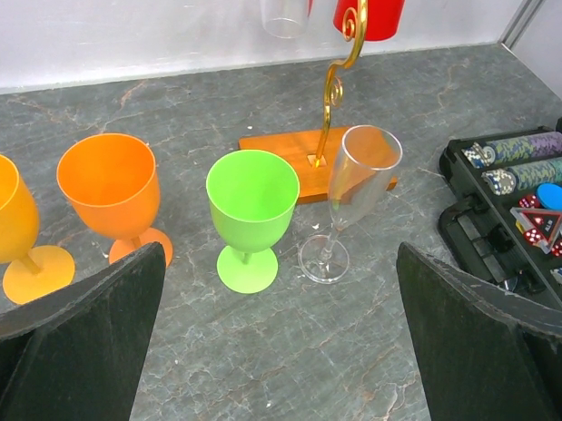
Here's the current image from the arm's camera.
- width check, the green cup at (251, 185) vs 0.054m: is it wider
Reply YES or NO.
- YES
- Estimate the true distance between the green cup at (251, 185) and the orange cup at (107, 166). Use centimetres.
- Around 14.4cm.
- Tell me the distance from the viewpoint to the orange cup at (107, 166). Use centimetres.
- Somewhere near 38.6cm.
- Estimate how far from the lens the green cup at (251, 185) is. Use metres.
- It's roughly 0.404m from the lens.
